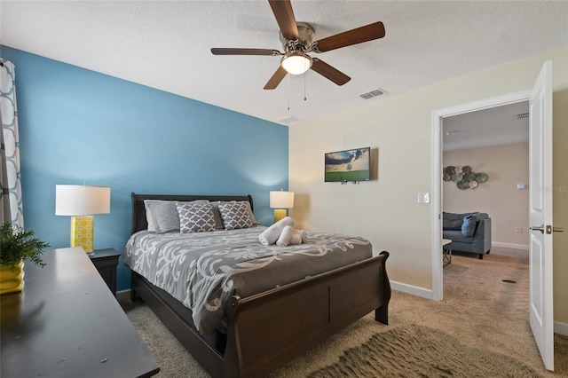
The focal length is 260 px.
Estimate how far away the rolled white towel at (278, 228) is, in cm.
225.4
